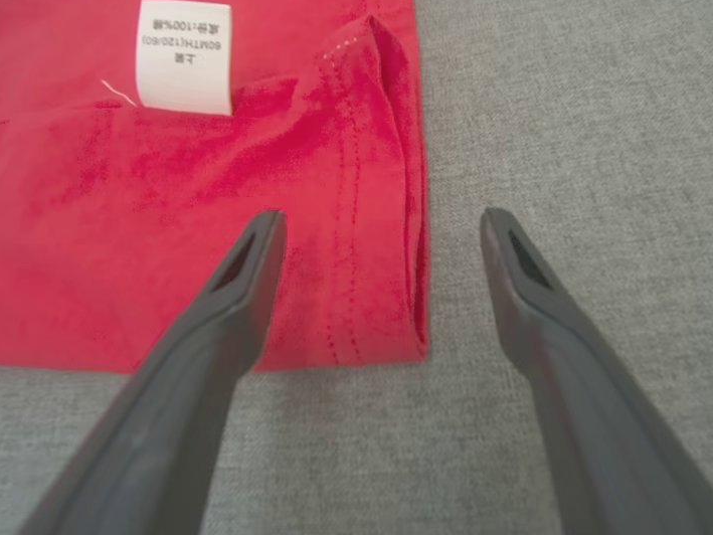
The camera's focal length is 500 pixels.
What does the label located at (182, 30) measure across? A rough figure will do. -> around 1 in
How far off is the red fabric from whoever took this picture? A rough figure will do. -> around 6 in
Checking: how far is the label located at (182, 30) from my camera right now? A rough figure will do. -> around 5 in
